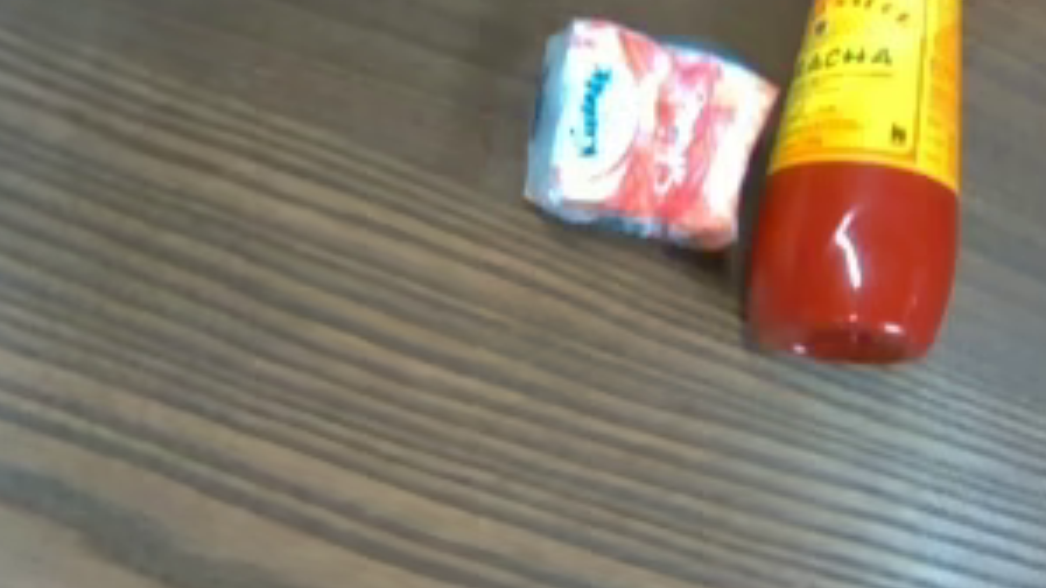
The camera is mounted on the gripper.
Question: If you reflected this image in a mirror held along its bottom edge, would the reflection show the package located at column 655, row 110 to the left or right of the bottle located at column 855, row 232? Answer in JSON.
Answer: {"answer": "left"}

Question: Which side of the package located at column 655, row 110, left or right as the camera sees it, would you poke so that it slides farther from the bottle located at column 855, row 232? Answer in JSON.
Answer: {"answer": "right"}

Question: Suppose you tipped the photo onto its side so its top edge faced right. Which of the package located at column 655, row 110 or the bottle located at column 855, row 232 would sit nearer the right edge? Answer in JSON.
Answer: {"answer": "the package"}

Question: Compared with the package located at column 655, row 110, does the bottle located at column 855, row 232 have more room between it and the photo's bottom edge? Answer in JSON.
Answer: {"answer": "no"}

